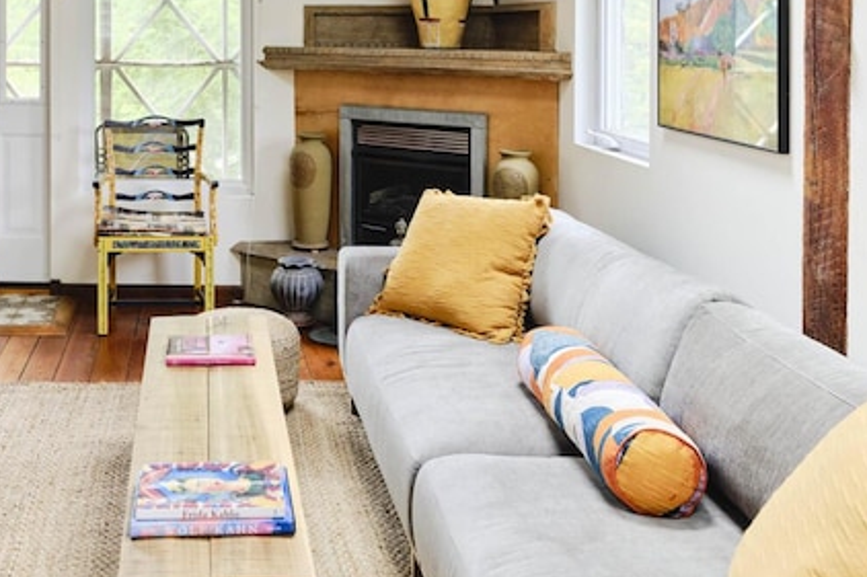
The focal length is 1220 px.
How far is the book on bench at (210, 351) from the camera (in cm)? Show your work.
Edge pixels: (165, 351), (254, 350)
Physical span ~ 24.0 cm
Span in the image = sqrt((254 - 165)**2 + (351 - 350)**2) = 89 px
Depth = focal length * physical span / span in the image = 1220 * 24.0 / 89 = 329.0 cm
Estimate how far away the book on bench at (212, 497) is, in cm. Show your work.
Edge pixels: (130, 503), (293, 500)
Physical span ~ 30.1 cm
Span in the image = sqrt((293 - 130)**2 + (503 - 500)**2) = 163 px
Depth = focal length * physical span / span in the image = 1220 * 30.1 / 163 = 225.3 cm
